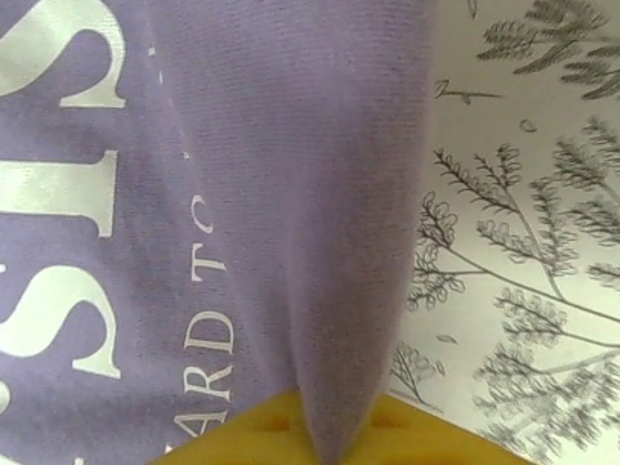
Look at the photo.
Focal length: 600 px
In camera coordinates, the spot at column 372, row 278 has a depth of 4 inches.
The direct distance between the spot at column 527, row 42 and the spot at column 565, row 260 works out to 2 inches.
distance from the spot at column 79, row 54 to the spot at column 372, row 278 is roughly 5 inches
